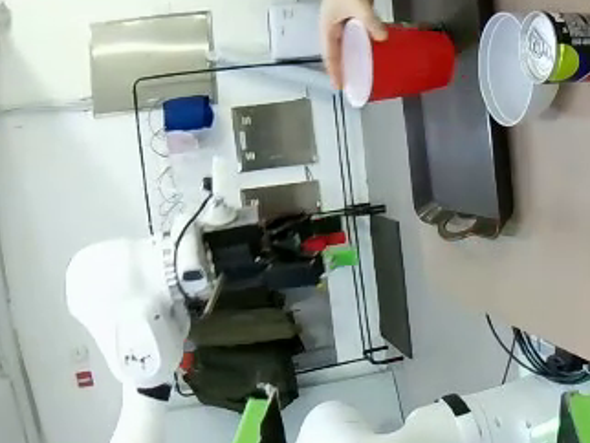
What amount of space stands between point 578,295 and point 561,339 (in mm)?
69

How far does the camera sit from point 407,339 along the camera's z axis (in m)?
4.016

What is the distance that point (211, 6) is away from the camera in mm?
3830

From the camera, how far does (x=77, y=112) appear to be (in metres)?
3.835

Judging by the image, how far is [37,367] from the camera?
398.4cm

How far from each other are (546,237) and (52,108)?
12.000ft

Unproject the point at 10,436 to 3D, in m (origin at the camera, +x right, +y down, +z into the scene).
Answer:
(-1.735, 1.241, 3.593)

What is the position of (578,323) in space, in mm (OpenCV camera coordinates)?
(285, 104, 627)

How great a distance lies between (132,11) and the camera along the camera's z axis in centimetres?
379.1

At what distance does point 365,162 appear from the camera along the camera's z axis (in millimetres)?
4085

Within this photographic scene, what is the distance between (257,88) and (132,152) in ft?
2.731

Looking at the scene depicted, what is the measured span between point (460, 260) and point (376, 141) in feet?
10.104

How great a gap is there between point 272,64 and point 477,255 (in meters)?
3.170

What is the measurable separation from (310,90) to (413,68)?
3242 mm

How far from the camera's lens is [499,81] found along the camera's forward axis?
61.6 centimetres

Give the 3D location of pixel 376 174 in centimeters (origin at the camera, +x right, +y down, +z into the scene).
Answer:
(49.5, -28.7, 404.8)

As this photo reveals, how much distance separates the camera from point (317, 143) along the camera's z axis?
4.005 m

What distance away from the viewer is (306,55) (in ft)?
11.869
